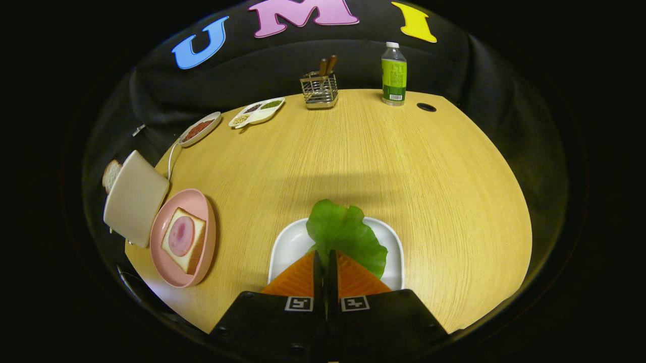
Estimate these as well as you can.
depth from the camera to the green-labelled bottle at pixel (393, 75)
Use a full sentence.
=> In camera coordinates, the green-labelled bottle at pixel (393, 75) has a depth of 0.276m.
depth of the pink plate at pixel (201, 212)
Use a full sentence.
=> In camera coordinates, the pink plate at pixel (201, 212) has a depth of 0.215m.
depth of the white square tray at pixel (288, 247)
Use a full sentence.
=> In camera coordinates, the white square tray at pixel (288, 247) has a depth of 0.173m.
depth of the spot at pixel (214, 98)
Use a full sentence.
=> In camera coordinates, the spot at pixel (214, 98) has a depth of 0.498m.
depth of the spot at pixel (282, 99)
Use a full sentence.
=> In camera coordinates, the spot at pixel (282, 99) has a depth of 0.453m.
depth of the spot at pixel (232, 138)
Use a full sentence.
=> In camera coordinates, the spot at pixel (232, 138) has a depth of 0.370m.
